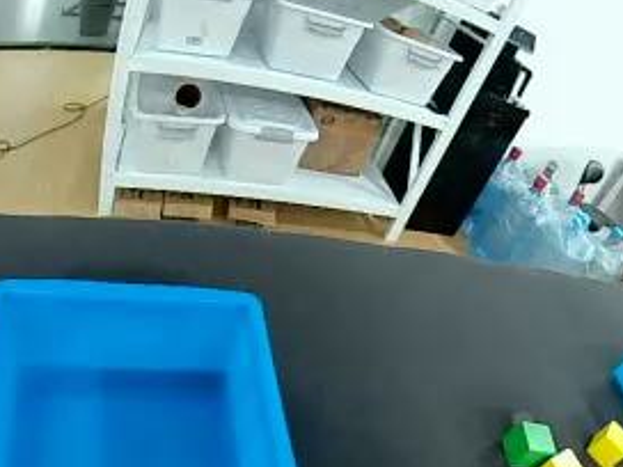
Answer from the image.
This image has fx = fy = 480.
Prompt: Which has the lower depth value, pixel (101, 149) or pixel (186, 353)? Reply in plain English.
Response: Going with pixel (186, 353).

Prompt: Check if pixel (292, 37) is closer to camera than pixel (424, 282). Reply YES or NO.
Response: NO

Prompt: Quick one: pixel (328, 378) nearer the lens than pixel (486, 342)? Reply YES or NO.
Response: YES

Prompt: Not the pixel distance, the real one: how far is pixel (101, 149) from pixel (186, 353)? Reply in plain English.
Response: roughly 171.5 centimeters

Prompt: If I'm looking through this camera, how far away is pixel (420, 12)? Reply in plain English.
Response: 182.1 centimeters, roughly.

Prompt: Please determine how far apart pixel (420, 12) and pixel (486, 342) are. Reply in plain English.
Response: Close to 173.8 centimeters.

